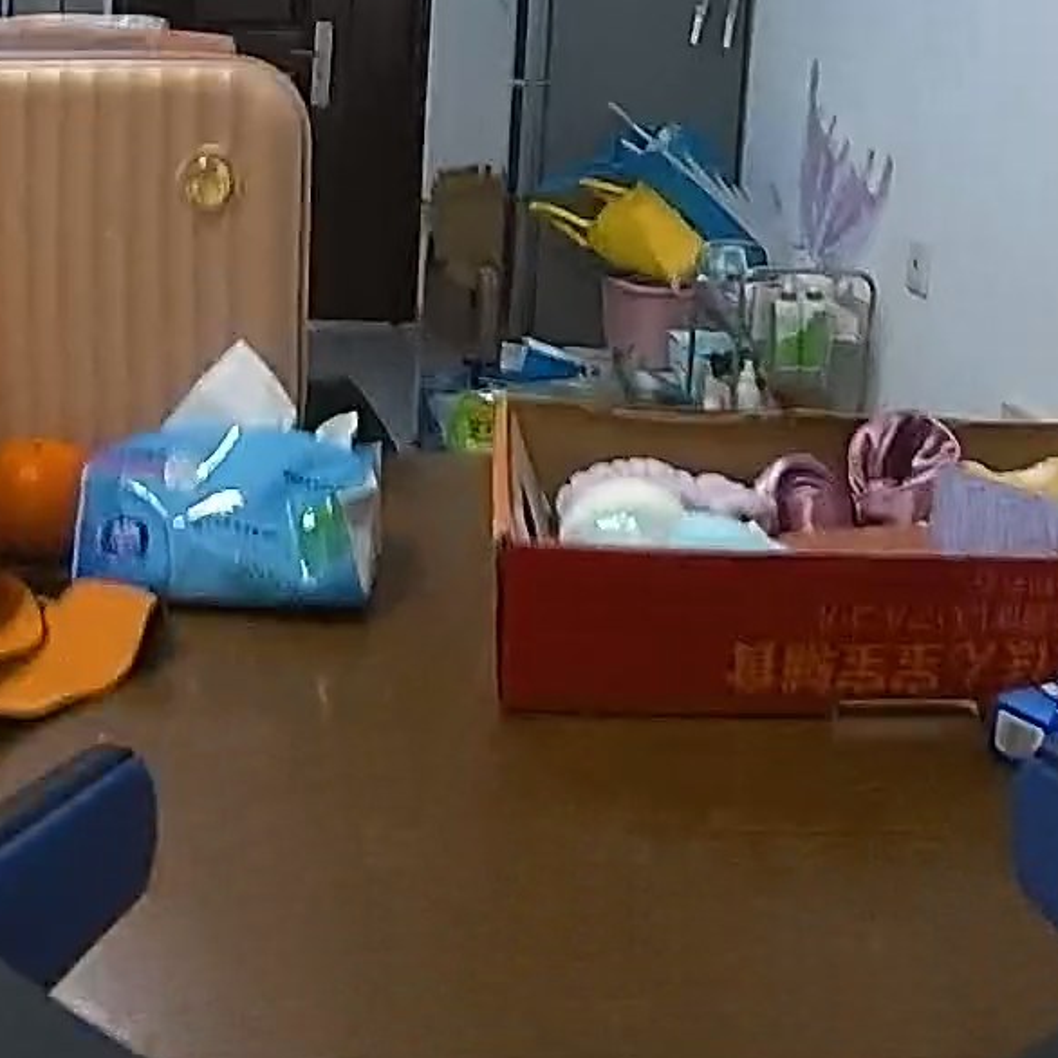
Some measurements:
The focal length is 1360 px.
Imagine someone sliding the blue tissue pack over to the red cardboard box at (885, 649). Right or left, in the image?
right
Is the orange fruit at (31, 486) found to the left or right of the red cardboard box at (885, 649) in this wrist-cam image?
left
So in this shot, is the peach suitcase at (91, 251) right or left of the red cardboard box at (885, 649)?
left
